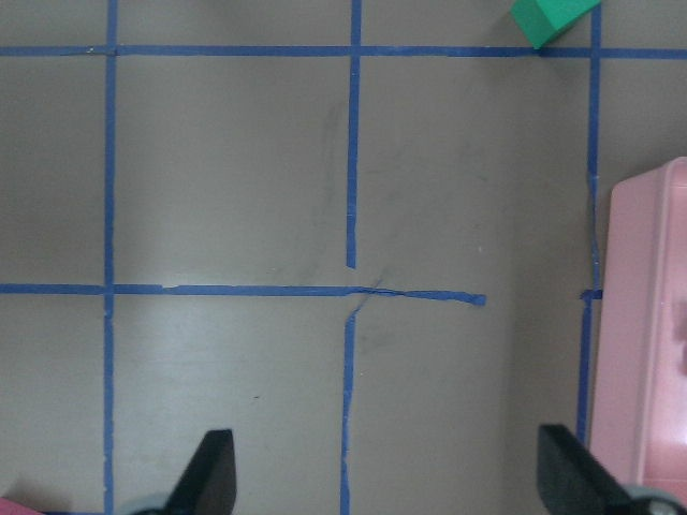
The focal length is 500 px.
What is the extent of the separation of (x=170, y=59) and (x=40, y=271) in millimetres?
250

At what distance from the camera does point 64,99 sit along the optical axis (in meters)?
0.494

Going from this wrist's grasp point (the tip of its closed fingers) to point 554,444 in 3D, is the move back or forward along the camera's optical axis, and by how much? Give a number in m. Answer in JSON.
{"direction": "back", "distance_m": 0.027}

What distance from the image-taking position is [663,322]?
496 millimetres

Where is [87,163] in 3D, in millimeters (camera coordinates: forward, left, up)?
(497, 257, 96)

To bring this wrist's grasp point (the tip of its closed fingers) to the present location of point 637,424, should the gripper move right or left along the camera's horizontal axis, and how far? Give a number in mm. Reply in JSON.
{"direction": "right", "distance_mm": 231}

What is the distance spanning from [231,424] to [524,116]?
42.5cm

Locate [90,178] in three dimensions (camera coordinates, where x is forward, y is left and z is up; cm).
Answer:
(49.7, 25.4, 8.1)

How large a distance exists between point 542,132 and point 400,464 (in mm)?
361

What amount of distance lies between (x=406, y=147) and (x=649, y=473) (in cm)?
41.2

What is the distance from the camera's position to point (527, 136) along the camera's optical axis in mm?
490

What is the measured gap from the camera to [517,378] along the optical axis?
0.502 meters

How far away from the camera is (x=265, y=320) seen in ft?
1.647

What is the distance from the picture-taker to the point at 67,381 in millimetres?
507

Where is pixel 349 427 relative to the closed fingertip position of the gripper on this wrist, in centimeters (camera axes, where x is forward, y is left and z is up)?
(34.6, 0.8, -11.3)

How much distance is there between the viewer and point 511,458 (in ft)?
1.659

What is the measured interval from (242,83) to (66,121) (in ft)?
0.592

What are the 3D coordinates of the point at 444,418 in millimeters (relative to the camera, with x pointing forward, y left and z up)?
(505, -101, -162)

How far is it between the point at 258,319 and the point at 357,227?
136 millimetres

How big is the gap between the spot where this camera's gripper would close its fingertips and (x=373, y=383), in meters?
0.350

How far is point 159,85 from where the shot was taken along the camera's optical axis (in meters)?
0.492

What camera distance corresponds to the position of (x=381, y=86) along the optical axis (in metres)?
0.490
